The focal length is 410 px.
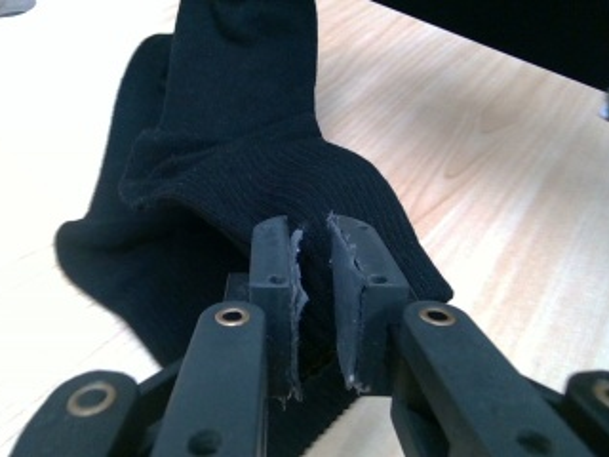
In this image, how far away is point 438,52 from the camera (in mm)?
355

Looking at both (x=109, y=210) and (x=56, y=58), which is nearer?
(x=109, y=210)

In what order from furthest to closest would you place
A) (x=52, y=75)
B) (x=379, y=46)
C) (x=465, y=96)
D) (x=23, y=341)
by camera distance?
(x=379, y=46) > (x=465, y=96) > (x=52, y=75) > (x=23, y=341)

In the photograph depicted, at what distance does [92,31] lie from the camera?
1.045 feet

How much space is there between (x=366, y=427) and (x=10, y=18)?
0.40m

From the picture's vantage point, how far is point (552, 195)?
26.0 cm

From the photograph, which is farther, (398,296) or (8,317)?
(8,317)

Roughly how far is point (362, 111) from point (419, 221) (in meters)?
0.10

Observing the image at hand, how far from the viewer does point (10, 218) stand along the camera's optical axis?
199mm

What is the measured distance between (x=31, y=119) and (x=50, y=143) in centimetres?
3.0

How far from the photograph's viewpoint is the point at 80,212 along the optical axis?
0.21 meters

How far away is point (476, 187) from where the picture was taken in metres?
0.26

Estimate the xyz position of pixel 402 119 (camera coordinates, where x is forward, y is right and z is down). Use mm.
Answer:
(291, 67, -75)

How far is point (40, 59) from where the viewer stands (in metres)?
0.29

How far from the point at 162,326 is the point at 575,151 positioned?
0.931 ft

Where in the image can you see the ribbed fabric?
(246, 162)

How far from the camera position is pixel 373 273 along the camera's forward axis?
0.08 metres

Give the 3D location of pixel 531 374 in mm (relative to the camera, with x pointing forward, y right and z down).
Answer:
(185, 97, 63)
